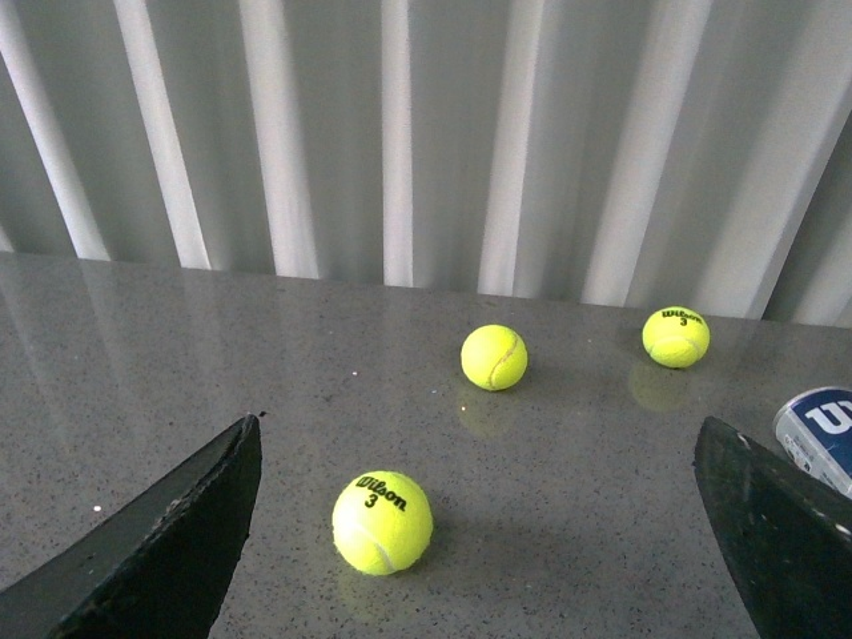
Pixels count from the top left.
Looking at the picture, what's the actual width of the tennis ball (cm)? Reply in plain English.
The real width of the tennis ball is roughly 6.8 centimetres.
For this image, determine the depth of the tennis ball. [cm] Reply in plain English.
The distance from the camera to the tennis ball is 33.9 centimetres.
